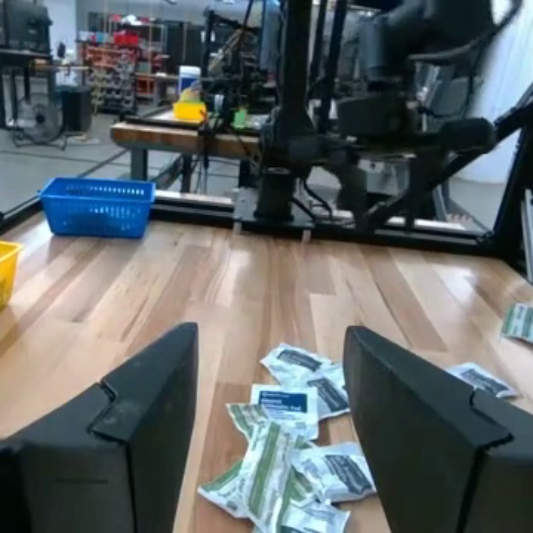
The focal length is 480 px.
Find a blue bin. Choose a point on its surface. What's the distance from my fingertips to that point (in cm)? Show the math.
Where the fingertips would meet: pixel (279, 356), depth ~ 11.0 cm
Blue bin: pixel (95, 208), depth ~ 65.8 cm
Forward = object depth - fingertip depth = 65.8 - 11.0 = 54.8 cm
Right of the fingertips ~ -20.1 cm
Down from the fingertips ~ -10.7 cm
Total distance = sqrt(forward**2 + right**2 + down**2) = sqrt(54.8**2 + (-20.1)**2 + (-10.7)**2) = 59.3 cm
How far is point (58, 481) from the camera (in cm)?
3.7
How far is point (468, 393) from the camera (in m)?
0.073
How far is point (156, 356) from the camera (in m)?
0.087
